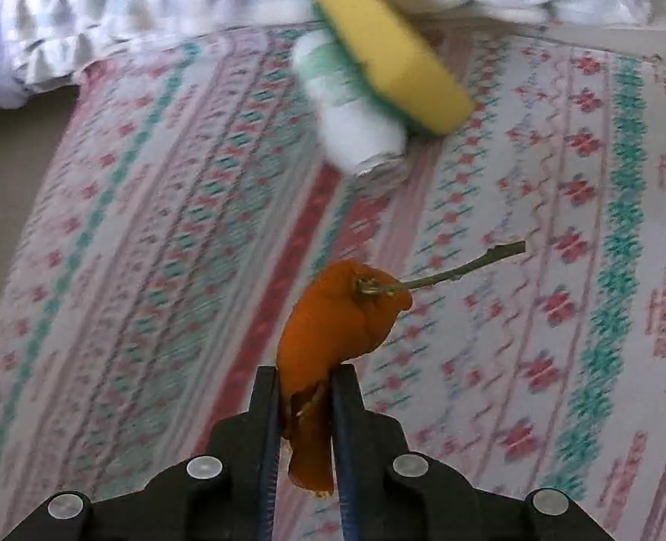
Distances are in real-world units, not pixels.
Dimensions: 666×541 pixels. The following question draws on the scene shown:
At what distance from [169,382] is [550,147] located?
22.3 centimetres

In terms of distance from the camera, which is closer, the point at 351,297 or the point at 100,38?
the point at 351,297

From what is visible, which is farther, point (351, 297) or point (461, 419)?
point (461, 419)

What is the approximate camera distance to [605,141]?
0.190 metres

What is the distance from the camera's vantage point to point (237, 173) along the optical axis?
258 mm

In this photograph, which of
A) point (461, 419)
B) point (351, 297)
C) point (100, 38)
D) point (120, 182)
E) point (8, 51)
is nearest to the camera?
point (351, 297)

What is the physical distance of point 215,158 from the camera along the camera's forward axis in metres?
0.269

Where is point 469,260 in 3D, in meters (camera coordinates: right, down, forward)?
(0.060, -0.004, 0.194)

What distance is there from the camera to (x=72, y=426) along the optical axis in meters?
0.226

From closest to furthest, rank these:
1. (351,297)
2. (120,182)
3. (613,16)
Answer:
1. (351,297)
2. (613,16)
3. (120,182)

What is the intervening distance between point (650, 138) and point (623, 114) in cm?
2.0

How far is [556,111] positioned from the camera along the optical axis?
0.675ft

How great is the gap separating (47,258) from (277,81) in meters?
0.210

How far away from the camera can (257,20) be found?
0.244m

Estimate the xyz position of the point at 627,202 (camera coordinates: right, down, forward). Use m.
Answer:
(0.135, -0.030, 0.177)

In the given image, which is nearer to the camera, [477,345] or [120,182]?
[477,345]

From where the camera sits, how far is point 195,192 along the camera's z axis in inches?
10.34

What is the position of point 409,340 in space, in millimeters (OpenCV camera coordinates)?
(32, 29, 190)

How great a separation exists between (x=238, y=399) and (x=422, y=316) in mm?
92

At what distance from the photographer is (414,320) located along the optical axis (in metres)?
0.192

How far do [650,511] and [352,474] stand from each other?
143 millimetres

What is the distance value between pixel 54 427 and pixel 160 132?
212mm

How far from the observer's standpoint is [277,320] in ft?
0.700
